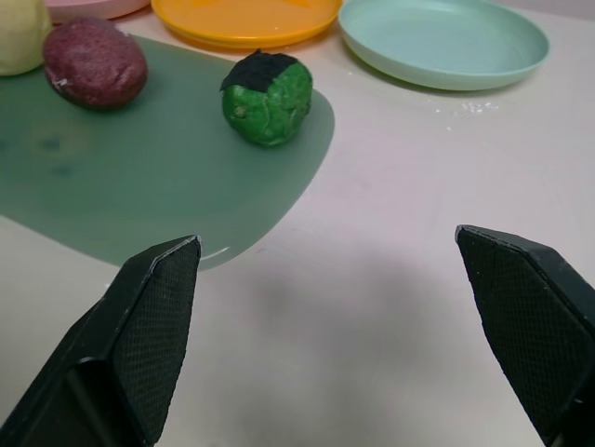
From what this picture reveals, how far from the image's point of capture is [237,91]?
215mm

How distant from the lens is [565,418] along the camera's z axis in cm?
6.1

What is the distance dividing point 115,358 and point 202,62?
1.002 feet

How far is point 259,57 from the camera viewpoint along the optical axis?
226mm

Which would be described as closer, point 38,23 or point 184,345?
point 184,345

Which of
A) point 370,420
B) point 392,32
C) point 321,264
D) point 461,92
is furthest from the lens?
point 392,32

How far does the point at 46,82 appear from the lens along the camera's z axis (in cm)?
28.2

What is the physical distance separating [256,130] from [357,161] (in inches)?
2.67

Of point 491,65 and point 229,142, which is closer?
point 229,142

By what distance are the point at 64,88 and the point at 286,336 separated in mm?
210

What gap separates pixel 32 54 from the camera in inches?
10.88

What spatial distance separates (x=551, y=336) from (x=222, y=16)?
15.88 inches

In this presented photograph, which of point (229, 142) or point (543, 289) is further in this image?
point (229, 142)

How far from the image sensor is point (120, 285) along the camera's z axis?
2.68 inches

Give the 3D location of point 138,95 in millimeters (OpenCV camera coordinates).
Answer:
(-117, -96, 276)

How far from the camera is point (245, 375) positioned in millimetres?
146

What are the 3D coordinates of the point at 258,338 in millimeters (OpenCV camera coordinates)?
(-15, 49, 157)

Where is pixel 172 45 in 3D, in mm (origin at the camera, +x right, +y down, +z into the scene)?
(-111, -163, 335)

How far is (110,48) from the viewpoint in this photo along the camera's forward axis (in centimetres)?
23.1

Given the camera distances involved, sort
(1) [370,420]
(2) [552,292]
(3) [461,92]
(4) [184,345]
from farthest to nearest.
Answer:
(3) [461,92] > (1) [370,420] > (4) [184,345] > (2) [552,292]

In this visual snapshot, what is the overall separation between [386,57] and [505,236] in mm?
251

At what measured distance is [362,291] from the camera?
6.72 inches

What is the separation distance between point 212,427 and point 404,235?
12.9 cm
